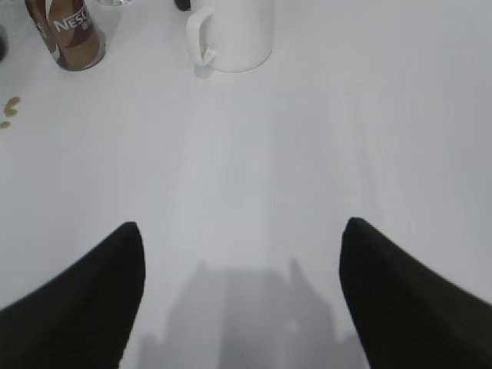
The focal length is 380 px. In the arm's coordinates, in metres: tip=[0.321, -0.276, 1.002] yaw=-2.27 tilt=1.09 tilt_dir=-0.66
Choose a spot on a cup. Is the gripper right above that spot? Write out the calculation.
Cup: at (229, 32)
Going straight down, the gripper lands at: (261, 362)
Offset right in the image ≈ -0.016 m
Offset up in the image ≈ 0.291 m
Image right, in the arm's axes = (cos(yaw), sin(yaw)) = (cos(-2.27), sin(-2.27)) = (-0.644, -0.765)
Image up, in the arm's axes = (-sin(yaw), cos(yaw)) = (0.765, -0.644)
Move = offset right × image right + offset up × image up = -0.016 × (-0.644, -0.765) + 0.291 × (0.765, -0.644) = (0.233, -0.175) m
Target = tip + move = (0.321, -0.276) + (0.233, -0.175) = (0.554, -0.451) m
Length of the move = √(0.233² + (-0.175)²) = 0.291 m
Lined up (within 0.02 m)? 0.291 ≥ 0.02, so no
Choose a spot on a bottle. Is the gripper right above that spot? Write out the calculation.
Bottle: at (64, 23)
Going straight down, the gripper lands at: (261, 362)
Offset right in the image ≈ -0.186 m
Offset up in the image ≈ 0.311 m
Image right, in the arm's axes = (cos(yaw), sin(yaw)) = (cos(-2.27), sin(-2.27)) = (-0.644, -0.765)
Image up, in the arm's axes = (-sin(yaw), cos(yaw)) = (0.765, -0.644)
Move = offset right × image right + offset up × image up = -0.186 × (-0.644, -0.765) + 0.311 × (0.765, -0.644) = (0.358, -0.058) m
Target = tip + move = (0.321, -0.276) + (0.358, -0.058) = (0.679, -0.334) m
Length of the move = √(0.358² + (-0.058)²) = 0.363 m
Lined up (within 0.02 m)? 0.363 ≥ 0.02, so no
